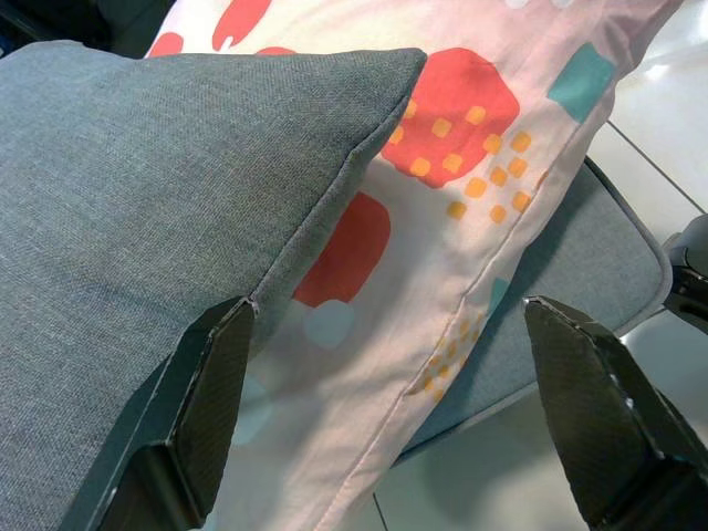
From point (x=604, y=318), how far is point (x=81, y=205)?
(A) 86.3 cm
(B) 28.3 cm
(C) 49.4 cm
(B) 28.3 cm
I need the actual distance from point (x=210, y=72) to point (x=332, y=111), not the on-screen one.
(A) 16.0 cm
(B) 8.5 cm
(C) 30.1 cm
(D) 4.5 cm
(D) 4.5 cm
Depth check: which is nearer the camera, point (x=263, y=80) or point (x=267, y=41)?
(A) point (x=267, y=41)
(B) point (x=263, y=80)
(B) point (x=263, y=80)
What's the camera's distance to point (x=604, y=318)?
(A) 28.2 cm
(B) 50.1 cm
(A) 28.2 cm
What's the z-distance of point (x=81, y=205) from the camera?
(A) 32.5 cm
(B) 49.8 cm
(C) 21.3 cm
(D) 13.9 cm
(D) 13.9 cm
